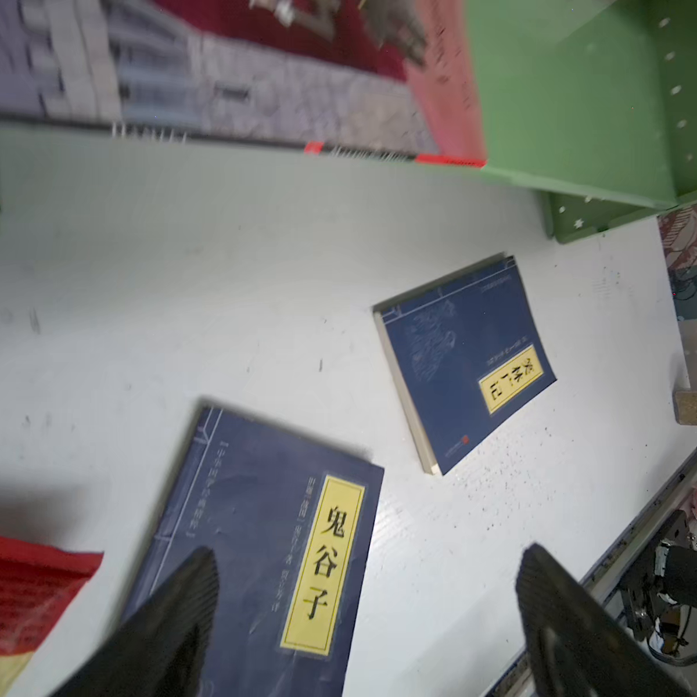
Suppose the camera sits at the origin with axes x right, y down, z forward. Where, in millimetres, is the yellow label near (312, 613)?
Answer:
-33, 156, 239
